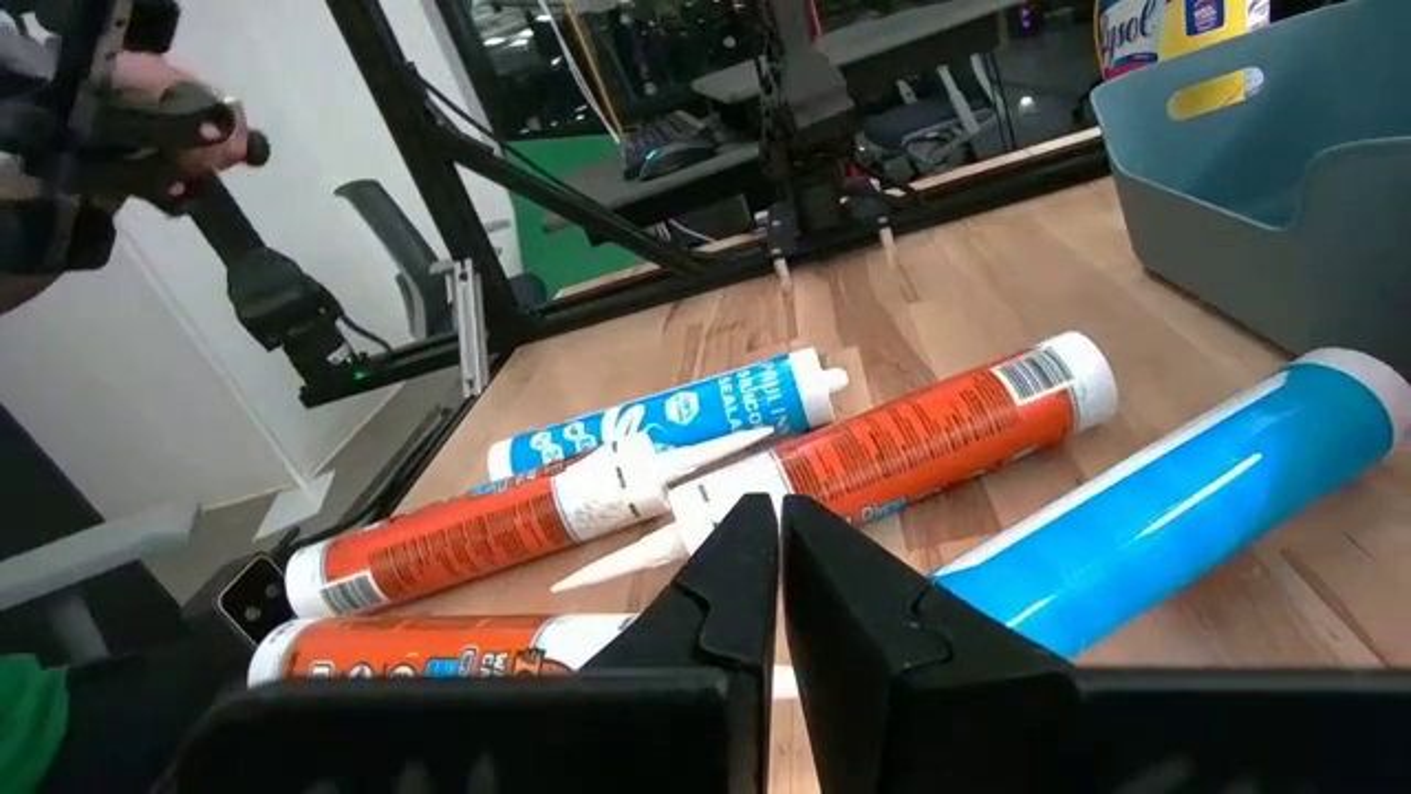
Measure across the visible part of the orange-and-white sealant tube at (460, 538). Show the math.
True span ≈ 29.7 cm
Edge pixels: (288, 598), (768, 433)
Span in the image = √((768 − 288)² + (598 − 433)²) = 508 px
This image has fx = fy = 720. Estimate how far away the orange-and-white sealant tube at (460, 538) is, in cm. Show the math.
Depth = focal length × true span ÷ span in the image = 720 × 29.7 ÷ 508 = 42.1 cm
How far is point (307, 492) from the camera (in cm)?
295.9
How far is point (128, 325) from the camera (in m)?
2.687
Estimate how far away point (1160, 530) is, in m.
0.235
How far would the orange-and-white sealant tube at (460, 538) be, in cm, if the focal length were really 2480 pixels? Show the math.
Depth = focal length × true span ÷ span in the image = 2480 × 29.7 ÷ 508 = 145.0 cm
